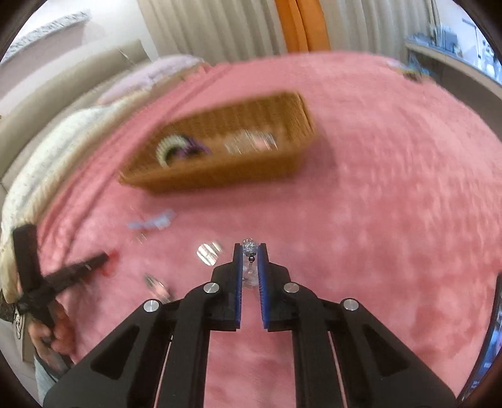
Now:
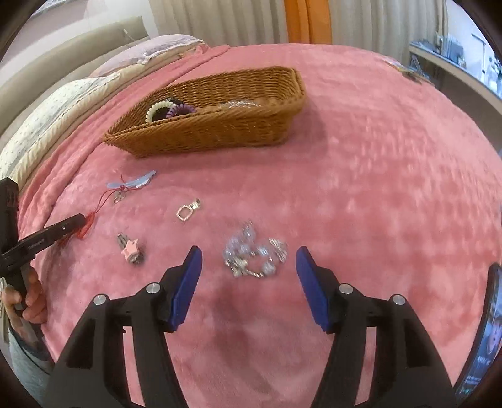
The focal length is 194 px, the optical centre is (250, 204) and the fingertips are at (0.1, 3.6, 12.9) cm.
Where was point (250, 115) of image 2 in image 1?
[263, 158]
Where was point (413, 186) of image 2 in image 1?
[422, 208]
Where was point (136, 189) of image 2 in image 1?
[158, 231]
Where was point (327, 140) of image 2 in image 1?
[338, 169]
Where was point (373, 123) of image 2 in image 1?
[382, 143]
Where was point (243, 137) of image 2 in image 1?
[257, 174]
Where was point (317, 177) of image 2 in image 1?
[331, 211]
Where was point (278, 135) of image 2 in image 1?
[290, 170]
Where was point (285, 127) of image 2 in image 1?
[297, 162]
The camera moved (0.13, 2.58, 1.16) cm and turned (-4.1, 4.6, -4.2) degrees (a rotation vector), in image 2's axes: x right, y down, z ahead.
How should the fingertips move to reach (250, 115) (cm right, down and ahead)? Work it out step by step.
Same point in image 1: (263, 158)
Lens distortion: too large to triangulate
Depth by eye ~ 16.9 cm
Right of the camera ~ 0.0 cm
Down from the camera ~ -8.3 cm
Offset = (right, down, depth) - fingertips = (0.0, -8.3, 16.9) - (0.1, 3.6, 12.9) = (-0.1, -11.9, 4.0) cm
Between the fingers? no
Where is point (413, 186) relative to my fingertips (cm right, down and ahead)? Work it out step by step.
Same point in image 1: (422, 208)
Lens distortion: too large to triangulate
Depth by eye ~ 15.3 cm
Right of the camera ~ 17.6 cm
Down from the camera ~ -1.9 cm
Offset = (right, down, depth) - fingertips = (17.6, -1.9, 15.3) - (0.1, 3.6, 12.9) = (17.5, -5.5, 2.4) cm
Between the fingers? no
